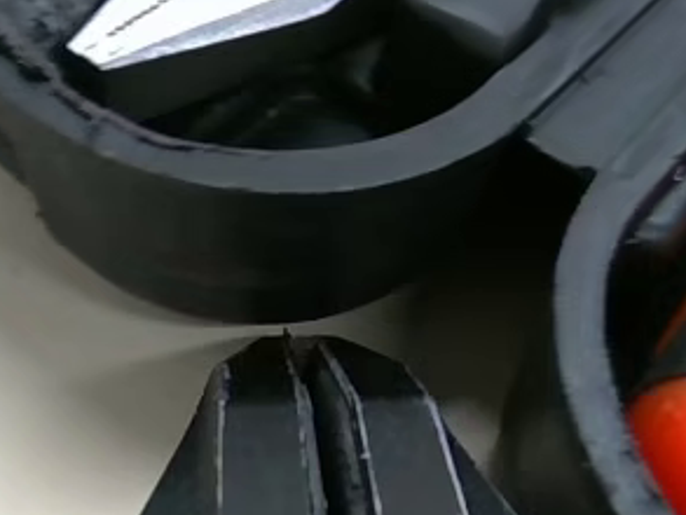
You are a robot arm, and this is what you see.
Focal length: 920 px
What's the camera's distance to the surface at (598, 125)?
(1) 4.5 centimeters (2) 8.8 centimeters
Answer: 2
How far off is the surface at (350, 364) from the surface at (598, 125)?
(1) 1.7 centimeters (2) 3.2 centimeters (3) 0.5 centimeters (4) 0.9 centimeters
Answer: 2
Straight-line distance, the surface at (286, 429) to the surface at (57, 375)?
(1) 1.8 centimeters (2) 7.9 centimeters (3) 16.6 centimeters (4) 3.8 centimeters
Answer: 4
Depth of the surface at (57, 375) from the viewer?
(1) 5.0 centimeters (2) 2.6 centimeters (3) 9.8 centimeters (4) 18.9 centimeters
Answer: 3
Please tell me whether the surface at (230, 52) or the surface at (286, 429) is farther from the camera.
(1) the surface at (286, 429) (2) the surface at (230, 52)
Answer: 2
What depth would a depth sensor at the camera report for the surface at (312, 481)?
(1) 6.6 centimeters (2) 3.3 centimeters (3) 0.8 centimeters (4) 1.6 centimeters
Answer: 1
